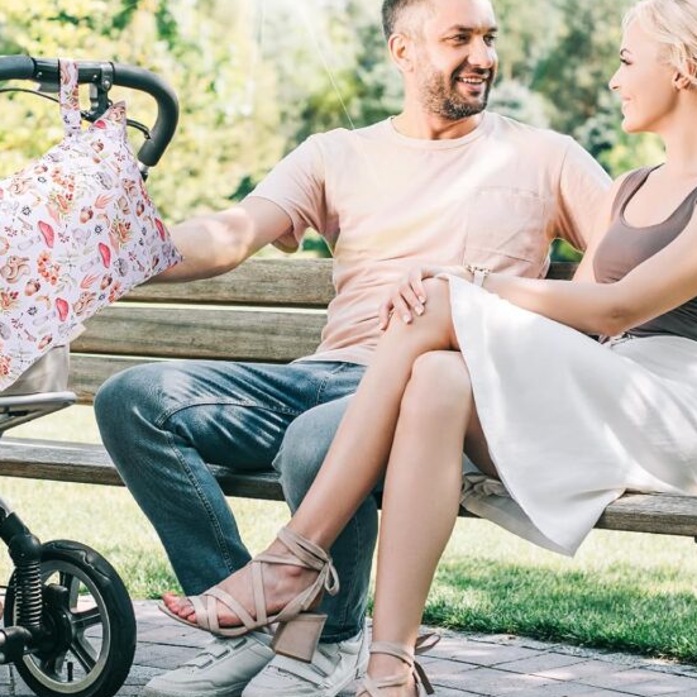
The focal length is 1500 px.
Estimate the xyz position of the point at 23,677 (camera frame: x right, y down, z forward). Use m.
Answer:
(-0.74, 0.75, 3.38)

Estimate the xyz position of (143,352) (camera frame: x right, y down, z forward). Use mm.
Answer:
(-629, 12, 4583)

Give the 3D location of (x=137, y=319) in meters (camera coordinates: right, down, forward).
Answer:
(-0.65, -0.09, 4.57)

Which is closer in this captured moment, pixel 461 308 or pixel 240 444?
pixel 461 308

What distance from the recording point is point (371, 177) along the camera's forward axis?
3835 mm

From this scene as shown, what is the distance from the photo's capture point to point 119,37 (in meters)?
20.7

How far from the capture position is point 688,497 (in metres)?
3.05

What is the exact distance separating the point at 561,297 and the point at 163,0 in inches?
698

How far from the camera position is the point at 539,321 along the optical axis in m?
3.05

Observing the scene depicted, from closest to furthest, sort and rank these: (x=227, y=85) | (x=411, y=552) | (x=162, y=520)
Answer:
1. (x=411, y=552)
2. (x=162, y=520)
3. (x=227, y=85)

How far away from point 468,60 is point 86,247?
1231 millimetres

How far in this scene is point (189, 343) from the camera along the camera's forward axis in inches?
175

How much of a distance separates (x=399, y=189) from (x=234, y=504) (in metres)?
3.63

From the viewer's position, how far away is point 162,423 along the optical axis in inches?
135

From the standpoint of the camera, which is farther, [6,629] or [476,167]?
[476,167]

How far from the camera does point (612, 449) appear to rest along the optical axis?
303 cm

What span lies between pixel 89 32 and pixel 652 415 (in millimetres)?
13214

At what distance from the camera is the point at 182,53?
1989 cm

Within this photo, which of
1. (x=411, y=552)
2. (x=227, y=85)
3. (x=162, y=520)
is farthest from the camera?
(x=227, y=85)

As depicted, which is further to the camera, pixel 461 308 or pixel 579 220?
pixel 579 220

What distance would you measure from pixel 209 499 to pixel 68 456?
0.68 m

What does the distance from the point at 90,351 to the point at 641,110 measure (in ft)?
6.67

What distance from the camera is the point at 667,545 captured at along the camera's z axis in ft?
20.7
